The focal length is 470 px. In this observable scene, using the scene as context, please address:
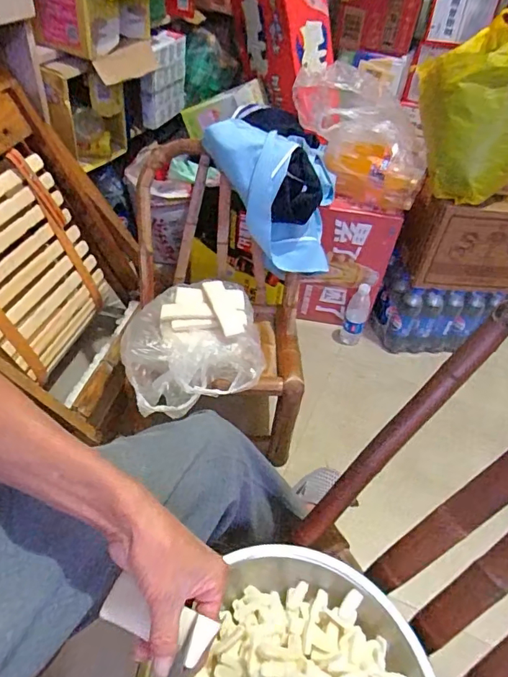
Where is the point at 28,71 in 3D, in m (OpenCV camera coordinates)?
(-0.495, -0.587, 1.032)

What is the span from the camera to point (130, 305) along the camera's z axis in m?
1.252

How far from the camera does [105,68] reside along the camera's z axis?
1074 millimetres

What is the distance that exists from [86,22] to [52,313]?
0.645 m

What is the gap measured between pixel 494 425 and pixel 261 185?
2.930ft

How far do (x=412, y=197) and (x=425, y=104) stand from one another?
0.680 feet

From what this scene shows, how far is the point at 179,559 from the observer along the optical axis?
1.294 feet

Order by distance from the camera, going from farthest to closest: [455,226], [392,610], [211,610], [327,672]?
[455,226], [392,610], [327,672], [211,610]

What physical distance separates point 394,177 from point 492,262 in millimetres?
337

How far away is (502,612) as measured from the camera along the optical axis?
526 mm

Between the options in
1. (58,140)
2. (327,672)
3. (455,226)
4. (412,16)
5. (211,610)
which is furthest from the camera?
(412,16)

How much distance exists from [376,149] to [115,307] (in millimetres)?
858

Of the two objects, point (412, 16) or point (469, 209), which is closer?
point (469, 209)

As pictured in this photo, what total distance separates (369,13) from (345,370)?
988 mm

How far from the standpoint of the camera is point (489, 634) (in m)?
0.533

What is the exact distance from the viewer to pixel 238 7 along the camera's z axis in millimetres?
1402

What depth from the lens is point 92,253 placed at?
3.891 ft

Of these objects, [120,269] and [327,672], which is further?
[120,269]

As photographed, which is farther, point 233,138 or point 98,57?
point 98,57

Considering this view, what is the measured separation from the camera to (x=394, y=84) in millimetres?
1359

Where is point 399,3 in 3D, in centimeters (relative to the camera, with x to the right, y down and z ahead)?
(38.8, -89.6, 125.4)

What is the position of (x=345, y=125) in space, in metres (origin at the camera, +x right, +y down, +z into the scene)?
(0.225, -0.523, 1.153)

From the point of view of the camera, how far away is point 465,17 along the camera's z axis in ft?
4.029
